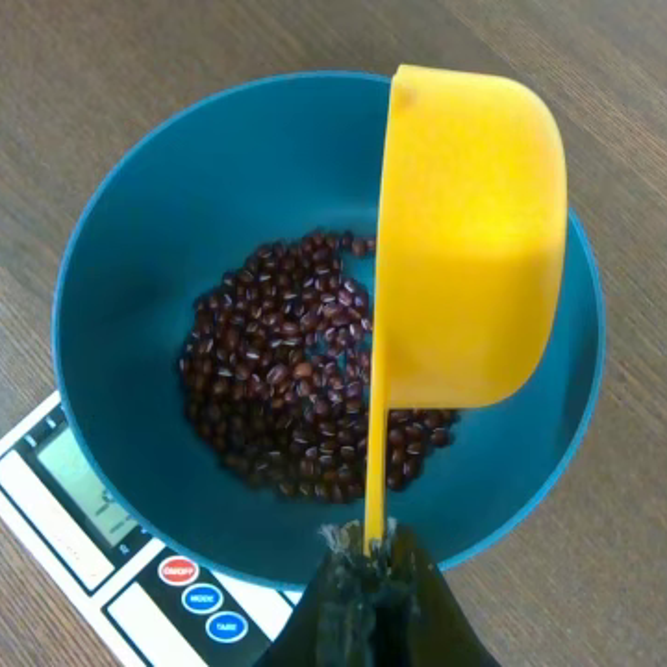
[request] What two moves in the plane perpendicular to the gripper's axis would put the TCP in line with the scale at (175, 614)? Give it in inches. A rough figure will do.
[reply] left by 3 / down by 5
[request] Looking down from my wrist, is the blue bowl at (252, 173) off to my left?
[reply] Yes
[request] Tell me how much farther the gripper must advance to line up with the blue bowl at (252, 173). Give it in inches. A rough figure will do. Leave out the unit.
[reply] 6
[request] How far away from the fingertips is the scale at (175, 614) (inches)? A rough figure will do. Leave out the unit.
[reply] 7
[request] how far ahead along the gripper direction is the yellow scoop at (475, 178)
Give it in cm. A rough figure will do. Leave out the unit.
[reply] 3
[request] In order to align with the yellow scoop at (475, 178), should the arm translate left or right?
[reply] right
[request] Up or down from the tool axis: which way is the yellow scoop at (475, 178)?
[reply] up
